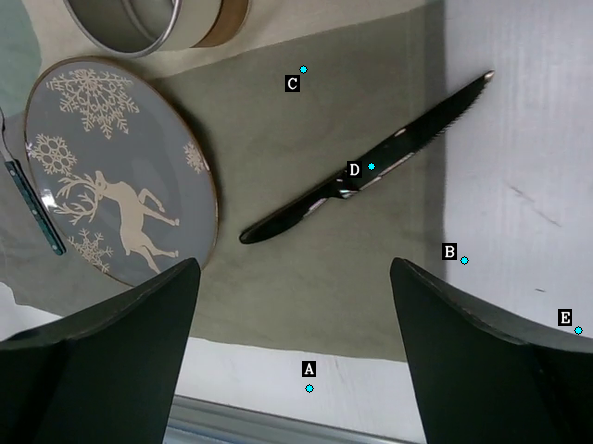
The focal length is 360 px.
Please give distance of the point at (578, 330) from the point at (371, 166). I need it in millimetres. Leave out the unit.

182

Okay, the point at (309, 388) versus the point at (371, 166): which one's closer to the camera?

point at (371, 166)

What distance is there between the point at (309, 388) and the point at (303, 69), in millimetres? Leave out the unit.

301

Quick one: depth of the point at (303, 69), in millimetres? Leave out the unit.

233

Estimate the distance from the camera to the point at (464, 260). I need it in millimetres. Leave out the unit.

255

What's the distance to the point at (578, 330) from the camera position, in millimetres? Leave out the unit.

246

